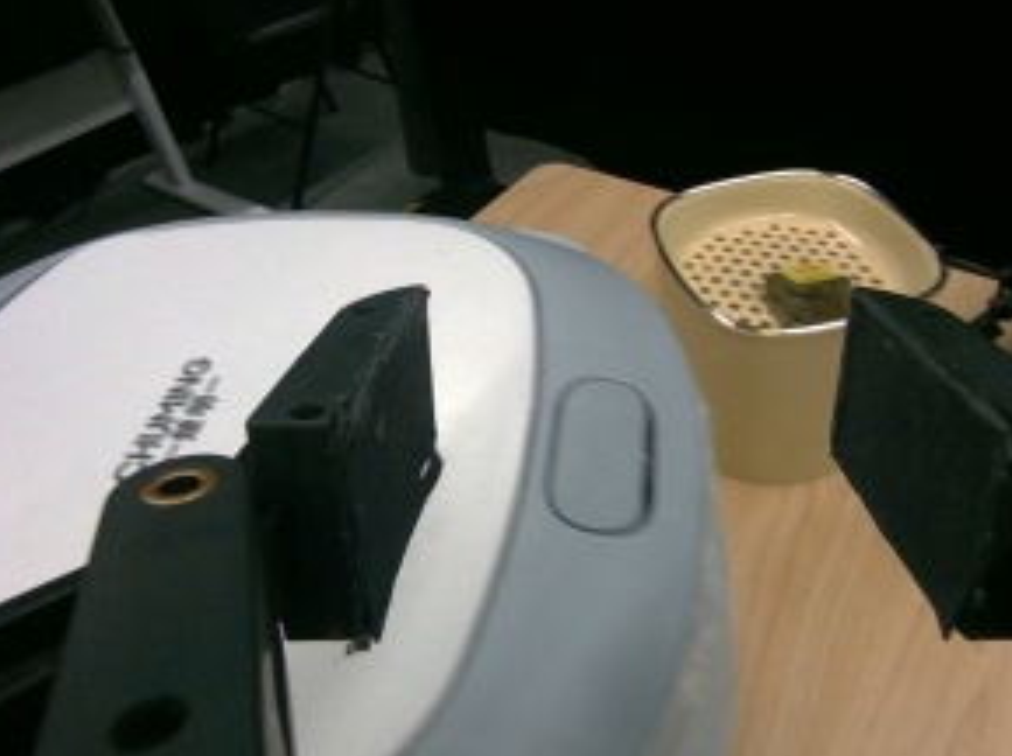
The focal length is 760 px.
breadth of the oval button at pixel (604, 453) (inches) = 0.8
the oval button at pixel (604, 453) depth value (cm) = 15.7
